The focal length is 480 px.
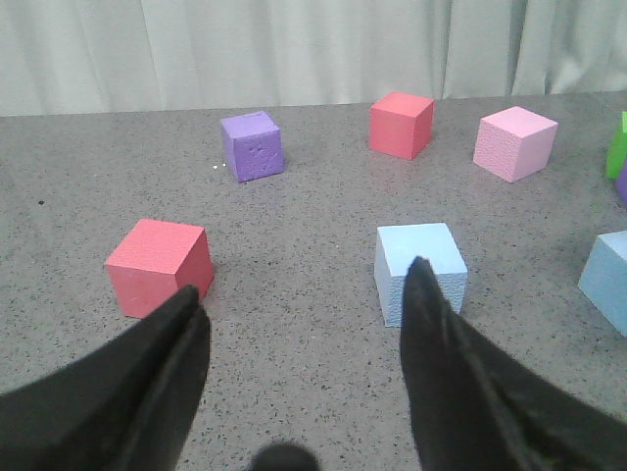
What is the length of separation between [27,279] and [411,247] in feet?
1.181

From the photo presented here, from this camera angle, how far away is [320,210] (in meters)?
0.535

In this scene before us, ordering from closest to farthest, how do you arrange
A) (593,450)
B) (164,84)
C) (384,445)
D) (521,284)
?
(593,450) < (384,445) < (521,284) < (164,84)

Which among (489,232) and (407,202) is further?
(407,202)

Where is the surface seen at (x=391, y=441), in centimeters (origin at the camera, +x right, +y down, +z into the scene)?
(5.1, 15.1, 32.3)

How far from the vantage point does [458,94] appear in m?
0.766

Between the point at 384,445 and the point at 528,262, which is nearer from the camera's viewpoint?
the point at 384,445

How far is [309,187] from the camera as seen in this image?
1.882 ft

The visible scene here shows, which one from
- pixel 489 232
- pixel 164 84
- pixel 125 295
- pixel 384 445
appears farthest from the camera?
pixel 164 84

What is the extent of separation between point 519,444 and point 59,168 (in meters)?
0.672

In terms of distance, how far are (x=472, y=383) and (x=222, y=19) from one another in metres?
0.695

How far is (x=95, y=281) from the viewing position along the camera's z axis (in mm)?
455

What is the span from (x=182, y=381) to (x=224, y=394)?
11.06 inches

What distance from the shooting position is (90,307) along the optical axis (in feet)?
1.407

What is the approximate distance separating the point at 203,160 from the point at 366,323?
0.339 metres

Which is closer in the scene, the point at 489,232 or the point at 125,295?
the point at 125,295

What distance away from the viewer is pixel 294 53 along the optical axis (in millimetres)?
719

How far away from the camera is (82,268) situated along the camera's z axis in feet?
1.545

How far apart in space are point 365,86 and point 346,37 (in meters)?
0.083

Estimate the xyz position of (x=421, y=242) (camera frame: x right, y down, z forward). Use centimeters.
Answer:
(8.8, 2.4, 39.2)

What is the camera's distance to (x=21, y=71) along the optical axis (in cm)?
72.3

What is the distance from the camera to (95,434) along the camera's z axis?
0.066 meters

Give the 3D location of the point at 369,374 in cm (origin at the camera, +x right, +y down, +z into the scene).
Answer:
(4.2, 12.1, 36.5)
